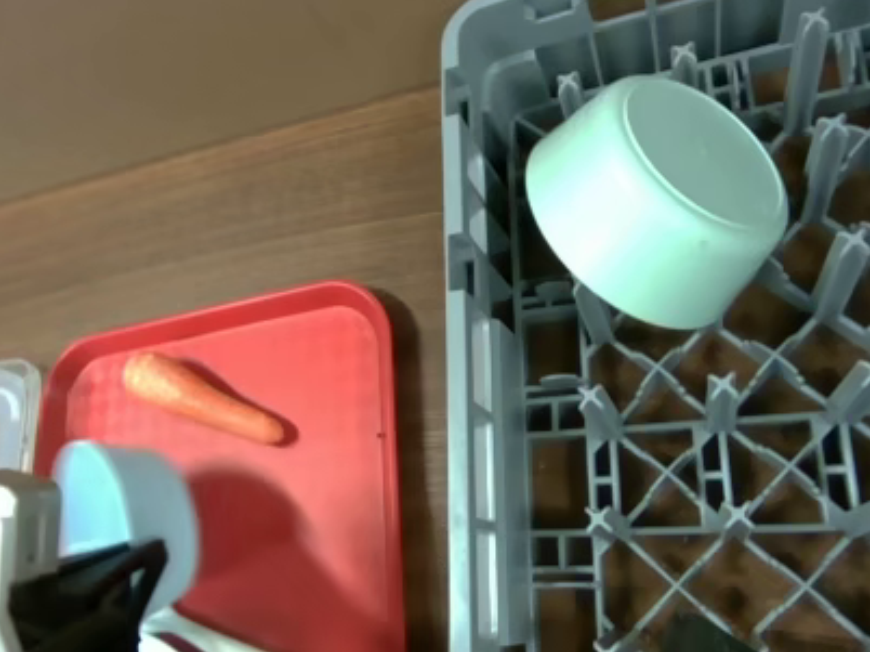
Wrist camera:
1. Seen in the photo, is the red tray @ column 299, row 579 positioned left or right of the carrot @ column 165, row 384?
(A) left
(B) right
B
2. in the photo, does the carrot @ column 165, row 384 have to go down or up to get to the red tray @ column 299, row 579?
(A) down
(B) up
A
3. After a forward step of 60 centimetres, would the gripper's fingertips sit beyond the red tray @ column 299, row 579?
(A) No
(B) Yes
B
